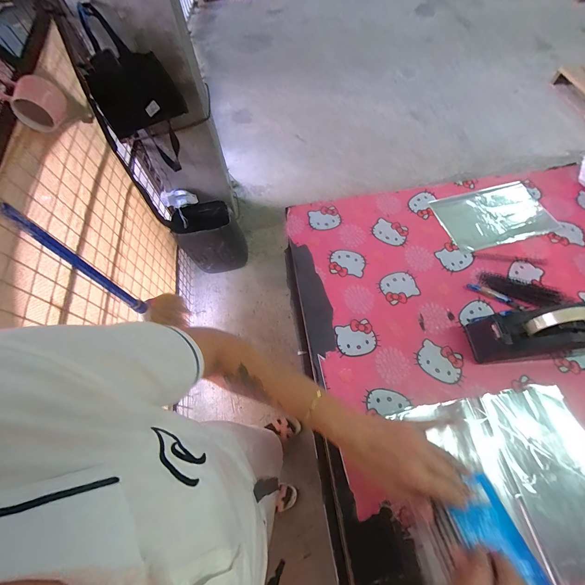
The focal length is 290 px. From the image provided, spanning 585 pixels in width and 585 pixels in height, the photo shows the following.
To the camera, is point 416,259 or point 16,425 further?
point 416,259

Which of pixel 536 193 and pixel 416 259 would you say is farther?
pixel 536 193

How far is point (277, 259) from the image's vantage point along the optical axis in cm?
179.9

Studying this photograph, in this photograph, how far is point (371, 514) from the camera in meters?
0.458

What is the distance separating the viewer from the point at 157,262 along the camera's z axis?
1.313 meters

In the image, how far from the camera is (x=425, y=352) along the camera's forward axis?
573 mm

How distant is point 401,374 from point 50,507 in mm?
523

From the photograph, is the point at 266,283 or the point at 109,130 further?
the point at 266,283

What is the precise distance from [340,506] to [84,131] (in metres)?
1.171

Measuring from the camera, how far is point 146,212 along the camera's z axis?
1.240m

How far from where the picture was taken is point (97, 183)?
0.927m

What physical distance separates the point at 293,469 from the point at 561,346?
1135 mm

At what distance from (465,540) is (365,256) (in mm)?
511

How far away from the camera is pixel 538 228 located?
0.703 metres

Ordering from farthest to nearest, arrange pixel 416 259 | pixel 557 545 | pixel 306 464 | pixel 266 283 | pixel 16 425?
1. pixel 266 283
2. pixel 306 464
3. pixel 416 259
4. pixel 557 545
5. pixel 16 425

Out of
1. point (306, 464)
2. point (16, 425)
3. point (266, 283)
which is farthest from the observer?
point (266, 283)

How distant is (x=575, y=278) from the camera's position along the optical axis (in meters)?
0.636

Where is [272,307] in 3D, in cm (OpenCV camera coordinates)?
(-11.0, 8.4, 163.4)

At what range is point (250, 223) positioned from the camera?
193.8cm

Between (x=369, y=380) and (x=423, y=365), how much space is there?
0.110 meters

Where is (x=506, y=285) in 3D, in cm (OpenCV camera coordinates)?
(46.3, -1.5, 63.2)

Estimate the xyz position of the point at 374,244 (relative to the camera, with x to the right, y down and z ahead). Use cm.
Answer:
(19.6, -11.6, 70.1)

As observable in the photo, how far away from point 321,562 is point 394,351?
1.069 meters
